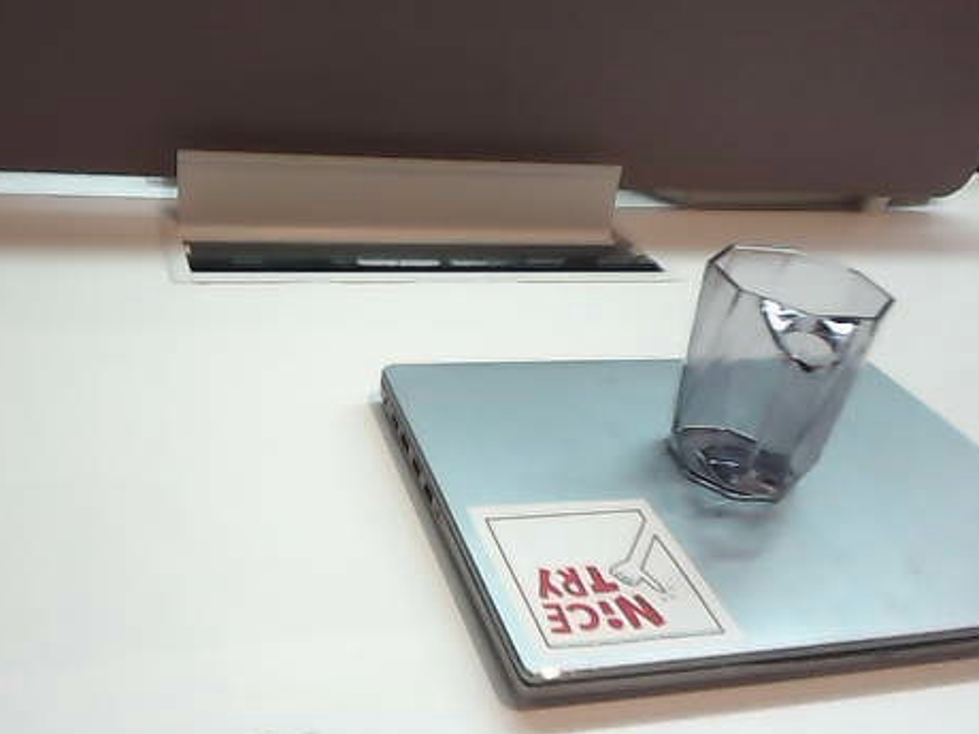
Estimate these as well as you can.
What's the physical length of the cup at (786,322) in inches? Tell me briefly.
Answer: Maybe 4.7 inches.
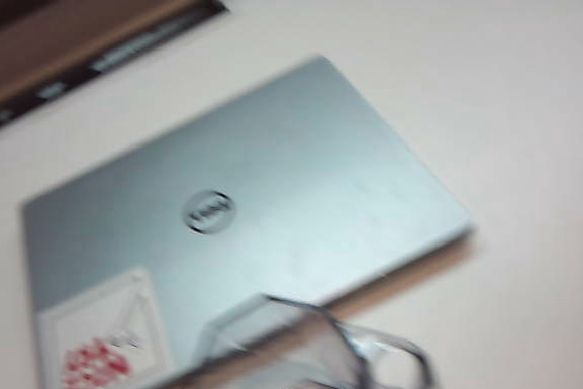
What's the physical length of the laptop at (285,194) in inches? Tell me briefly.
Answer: Maybe 12.5 inches.
